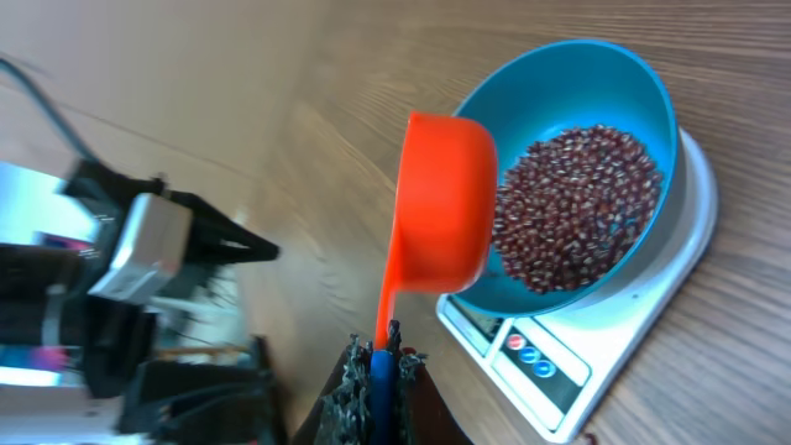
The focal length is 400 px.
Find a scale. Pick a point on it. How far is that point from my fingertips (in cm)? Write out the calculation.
Where the fingertips would meet: pixel (391, 367), depth ≈ 9.5 cm
Scale: pixel (553, 356), depth ≈ 27.3 cm
Forward = object depth − fingertip depth = 27.3 − 9.5 = 17.8 cm
Right of the fingertips ≈ 11.0 cm
Down from the fingertips ≈ 5.8 cm
Straight-line distance = √(forward² + right² + down²) = √(17.8² + 11.0² + 5.8²) = 21.7 cm
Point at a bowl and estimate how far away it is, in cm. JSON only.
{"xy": [581, 82], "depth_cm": 25.6}
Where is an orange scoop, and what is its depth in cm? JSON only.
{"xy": [446, 193], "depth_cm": 11.8}
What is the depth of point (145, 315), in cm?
24.8
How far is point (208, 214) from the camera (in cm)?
28.0
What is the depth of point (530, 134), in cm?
30.5
